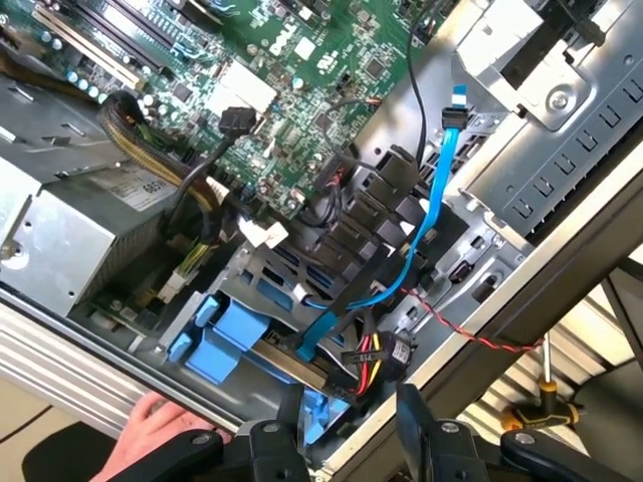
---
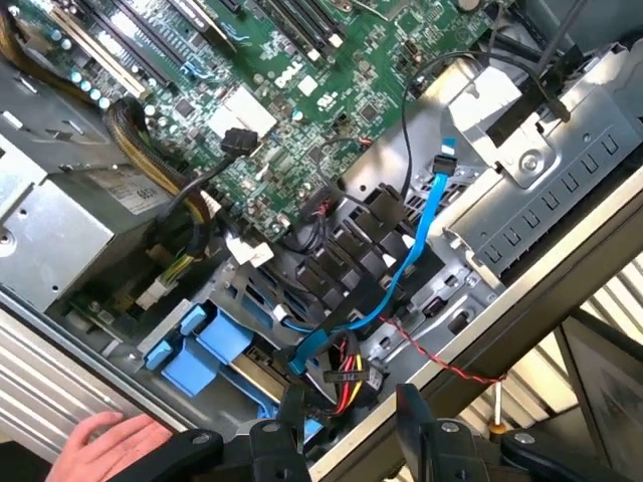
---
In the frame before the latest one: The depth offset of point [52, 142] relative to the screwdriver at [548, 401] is -7.6 in.
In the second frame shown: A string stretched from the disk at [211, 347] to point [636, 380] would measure 10.5 in.
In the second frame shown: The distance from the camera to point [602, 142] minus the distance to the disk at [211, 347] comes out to 1.9 in.
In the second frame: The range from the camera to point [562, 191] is 11.6 in.
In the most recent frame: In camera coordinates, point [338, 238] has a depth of 11.7 in.
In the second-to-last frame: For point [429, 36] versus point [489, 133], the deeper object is point [429, 36].
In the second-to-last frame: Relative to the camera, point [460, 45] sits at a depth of 9.5 in.
